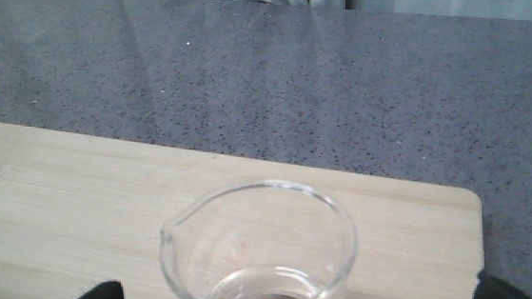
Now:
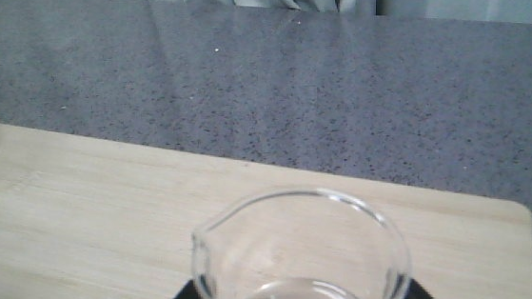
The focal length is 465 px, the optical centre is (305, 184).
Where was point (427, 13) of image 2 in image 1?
[395, 8]
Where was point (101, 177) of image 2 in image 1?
[72, 170]
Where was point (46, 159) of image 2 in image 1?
[17, 153]
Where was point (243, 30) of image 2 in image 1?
[214, 24]
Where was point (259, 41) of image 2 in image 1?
[230, 34]
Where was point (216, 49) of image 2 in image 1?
[187, 43]
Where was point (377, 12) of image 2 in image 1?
[346, 6]
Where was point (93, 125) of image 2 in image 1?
[64, 119]
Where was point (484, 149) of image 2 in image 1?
[443, 140]
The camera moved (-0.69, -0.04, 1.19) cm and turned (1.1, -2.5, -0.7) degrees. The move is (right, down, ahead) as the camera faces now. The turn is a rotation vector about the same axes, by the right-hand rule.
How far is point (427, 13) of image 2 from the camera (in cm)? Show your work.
Same point in image 1: (395, 8)
Lens distortion: small
With the camera's turn undone = (395, 8) rotated by (-1.1, 2.5, 0.7) degrees = (418, 18)
Parallax in x = 418 − 427 = -9 px, too small to triangulate
Estimated depth ≈ 51.6 cm
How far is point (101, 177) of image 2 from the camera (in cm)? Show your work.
Same point in image 1: (72, 170)
Lens distortion: small
With the camera's turn undone = (72, 170) rotated by (-1.1, 2.5, 0.7) degrees = (97, 176)
Parallax in x = 97 − 101 = -4 px, too small to triangulate
Estimated depth ≈ 24.0 cm
